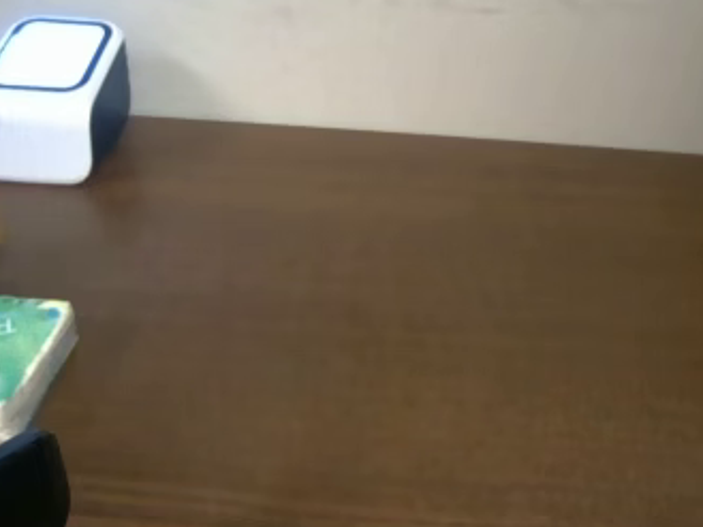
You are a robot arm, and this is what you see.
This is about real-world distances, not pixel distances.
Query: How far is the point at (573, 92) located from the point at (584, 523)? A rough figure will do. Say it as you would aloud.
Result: Forty-one centimetres.
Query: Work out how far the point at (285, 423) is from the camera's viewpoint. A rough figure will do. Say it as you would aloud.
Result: Thirty-three centimetres.
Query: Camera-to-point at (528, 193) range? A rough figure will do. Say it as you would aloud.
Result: Fifty-four centimetres.
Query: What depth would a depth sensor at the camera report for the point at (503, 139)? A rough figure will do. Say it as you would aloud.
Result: Sixty-two centimetres.
